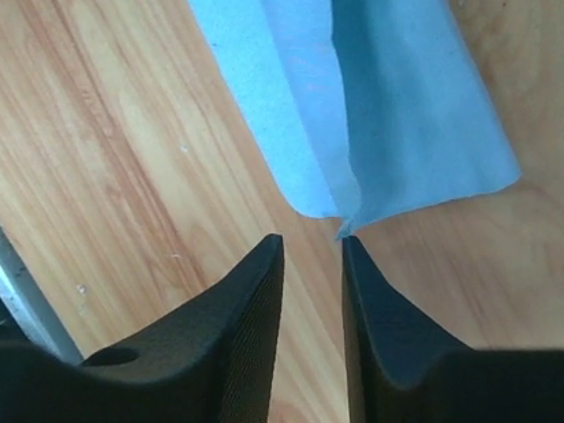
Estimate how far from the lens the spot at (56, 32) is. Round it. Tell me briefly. Approximately 17 cm.
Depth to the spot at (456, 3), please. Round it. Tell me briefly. 13 cm.
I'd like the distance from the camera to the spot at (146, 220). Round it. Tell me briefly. Depth: 19 cm.
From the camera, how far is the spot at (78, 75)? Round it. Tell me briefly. Somewhere near 17 cm.
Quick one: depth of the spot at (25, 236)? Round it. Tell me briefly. Close to 22 cm.
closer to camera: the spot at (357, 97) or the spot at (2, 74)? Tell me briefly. The spot at (357, 97), I think.
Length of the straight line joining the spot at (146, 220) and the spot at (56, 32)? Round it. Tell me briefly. Straight line: 6 cm.
